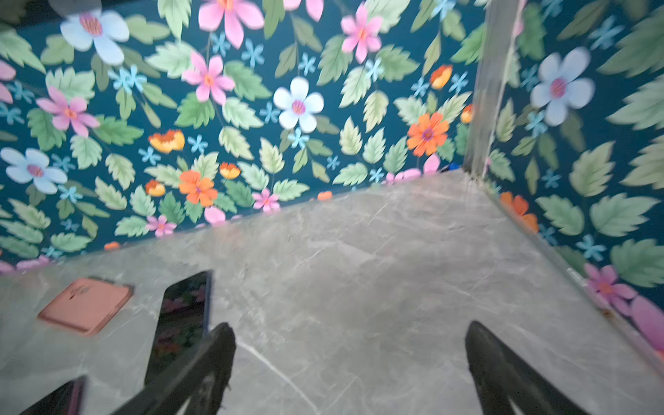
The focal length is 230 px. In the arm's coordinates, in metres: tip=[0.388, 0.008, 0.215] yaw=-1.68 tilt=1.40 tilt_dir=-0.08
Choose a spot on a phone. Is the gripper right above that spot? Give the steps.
Phone: pixel (181, 330)
Going straight down, the gripper lands: below the picture
Offset right in the picture ≈ -0.278 m
Offset up in the picture ≈ 0.121 m
Picture right, in the arm's axes = (cos(yaw), sin(yaw)) = (cos(-1.68), sin(-1.68)) = (-0.109, -0.994)
Picture up, in the arm's axes = (-sin(yaw), cos(yaw)) = (0.994, -0.109)
Move = offset right * picture right + offset up * picture up = -0.278 * (-0.109, -0.994) + 0.121 * (0.994, -0.109) = (0.151, 0.263) m
New position = tip + move = (0.388, 0.008) + (0.151, 0.263) = (0.539, 0.271) m
Distance to move = sqrt(0.151^2 + 0.263^2) = 0.303 m
Lined up (within 0.02 m)? 0.303 >= 0.02, so no
